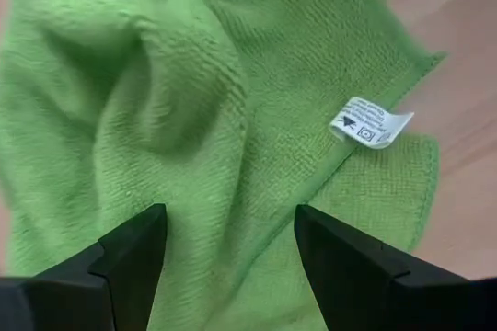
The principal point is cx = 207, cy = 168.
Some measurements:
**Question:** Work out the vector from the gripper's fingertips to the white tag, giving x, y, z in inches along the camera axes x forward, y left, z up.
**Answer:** (0.4, -2.1, 1.5)

